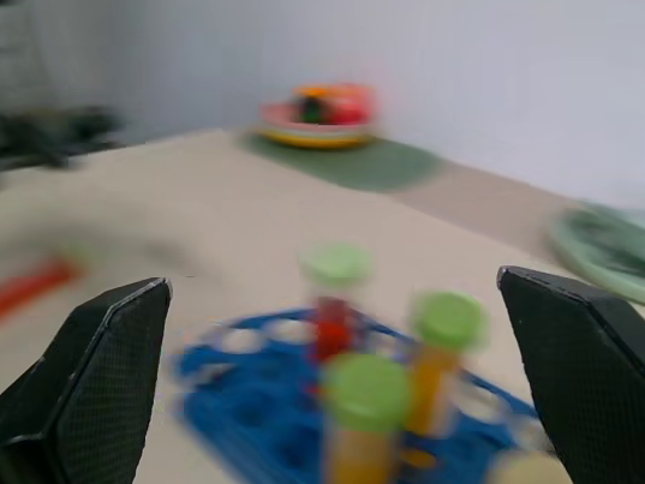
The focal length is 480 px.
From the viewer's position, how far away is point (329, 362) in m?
0.282

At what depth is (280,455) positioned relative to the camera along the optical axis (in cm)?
24.1

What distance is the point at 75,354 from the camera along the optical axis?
6.3 cm

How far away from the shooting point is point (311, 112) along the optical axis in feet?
2.715

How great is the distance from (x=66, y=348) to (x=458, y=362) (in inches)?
7.67

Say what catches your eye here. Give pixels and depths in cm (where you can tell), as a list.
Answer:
- red tube (16, 291)
- rack (239, 410): 26.9 cm

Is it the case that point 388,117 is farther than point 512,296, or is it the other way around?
point 388,117

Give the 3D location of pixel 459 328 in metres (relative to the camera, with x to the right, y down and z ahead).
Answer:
(0.064, 0.041, 0.226)

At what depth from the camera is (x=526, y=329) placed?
3.68 inches

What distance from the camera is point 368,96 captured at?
85.0cm

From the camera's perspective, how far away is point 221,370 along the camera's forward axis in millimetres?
302

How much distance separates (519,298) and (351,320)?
0.178m

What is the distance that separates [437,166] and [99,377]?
2.508 feet

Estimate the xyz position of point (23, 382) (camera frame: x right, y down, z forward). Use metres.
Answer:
(-0.039, 0.018, 0.059)

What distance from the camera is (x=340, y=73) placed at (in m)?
0.871

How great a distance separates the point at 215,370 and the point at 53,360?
248mm

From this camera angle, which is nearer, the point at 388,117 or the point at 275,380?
the point at 275,380

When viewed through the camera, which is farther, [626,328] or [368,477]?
[368,477]
